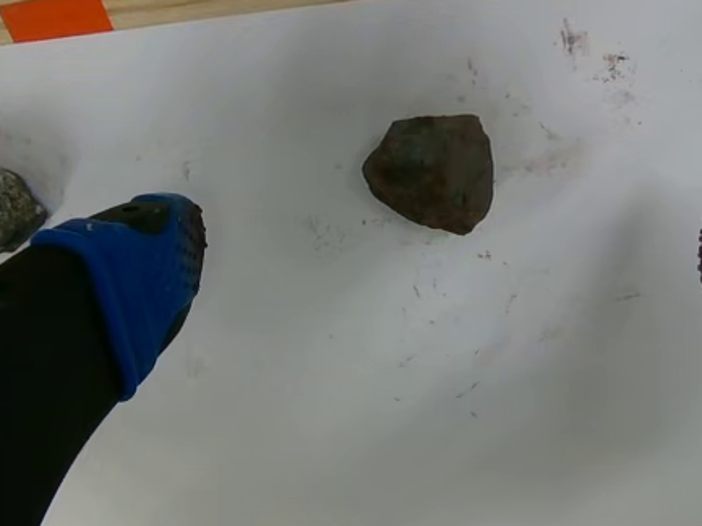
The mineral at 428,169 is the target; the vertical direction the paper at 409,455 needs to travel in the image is up.
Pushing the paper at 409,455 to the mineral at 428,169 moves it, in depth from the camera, closer
